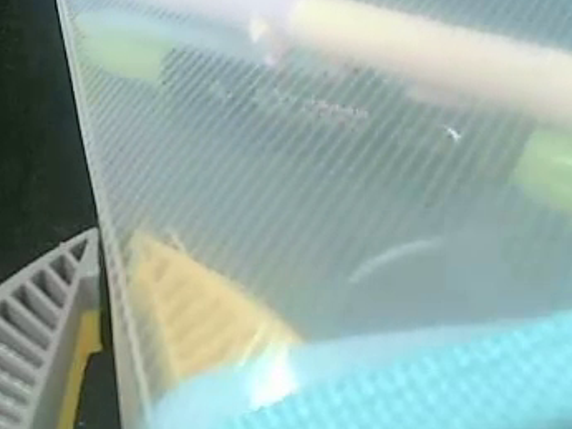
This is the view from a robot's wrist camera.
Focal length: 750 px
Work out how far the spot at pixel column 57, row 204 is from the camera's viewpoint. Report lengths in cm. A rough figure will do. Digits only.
22

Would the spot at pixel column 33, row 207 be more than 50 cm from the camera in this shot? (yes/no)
No

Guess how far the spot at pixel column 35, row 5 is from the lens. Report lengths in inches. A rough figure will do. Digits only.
8

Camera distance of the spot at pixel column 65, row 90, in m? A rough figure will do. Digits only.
0.22

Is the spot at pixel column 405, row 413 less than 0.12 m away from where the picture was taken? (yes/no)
Yes

